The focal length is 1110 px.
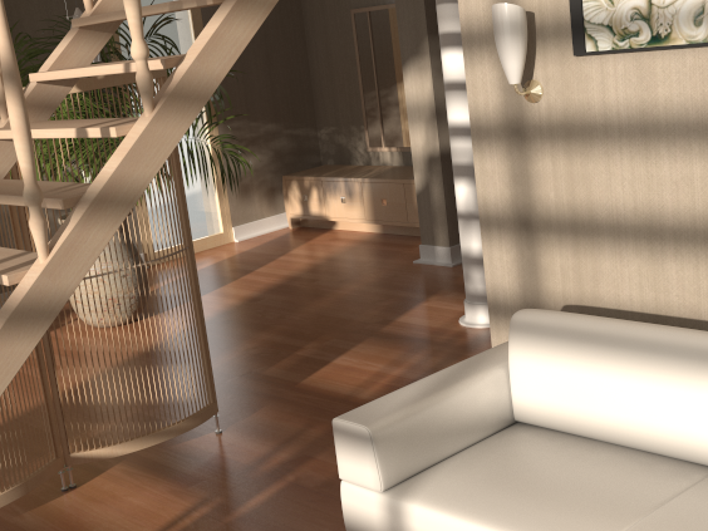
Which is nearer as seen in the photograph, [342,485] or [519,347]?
[342,485]

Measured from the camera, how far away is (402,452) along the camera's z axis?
333 centimetres

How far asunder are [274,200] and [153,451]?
4846mm

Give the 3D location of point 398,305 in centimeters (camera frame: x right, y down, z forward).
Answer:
(26, 24, 668)

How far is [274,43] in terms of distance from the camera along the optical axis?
30.6 feet

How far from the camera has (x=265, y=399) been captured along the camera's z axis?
531cm

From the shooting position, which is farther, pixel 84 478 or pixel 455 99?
pixel 455 99

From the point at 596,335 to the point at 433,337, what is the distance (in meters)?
2.57

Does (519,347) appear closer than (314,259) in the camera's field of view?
Yes

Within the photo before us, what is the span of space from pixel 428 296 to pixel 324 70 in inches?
131

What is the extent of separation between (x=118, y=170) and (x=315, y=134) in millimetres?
6671

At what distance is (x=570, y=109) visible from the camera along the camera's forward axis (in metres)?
3.84

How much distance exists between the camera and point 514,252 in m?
4.16

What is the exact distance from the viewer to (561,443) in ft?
11.3

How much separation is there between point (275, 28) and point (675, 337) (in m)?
6.61

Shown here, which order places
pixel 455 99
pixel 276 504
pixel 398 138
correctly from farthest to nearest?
pixel 398 138, pixel 455 99, pixel 276 504

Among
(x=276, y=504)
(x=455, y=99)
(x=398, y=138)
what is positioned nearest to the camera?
(x=276, y=504)

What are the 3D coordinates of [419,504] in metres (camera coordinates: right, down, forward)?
(0.18, 0.68, 3.20)

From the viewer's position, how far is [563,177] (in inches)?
155

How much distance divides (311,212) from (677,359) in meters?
6.10

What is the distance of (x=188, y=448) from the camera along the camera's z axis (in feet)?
15.8

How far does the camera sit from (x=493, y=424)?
11.9 ft

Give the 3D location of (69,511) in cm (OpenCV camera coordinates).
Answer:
(-111, 97, 429)
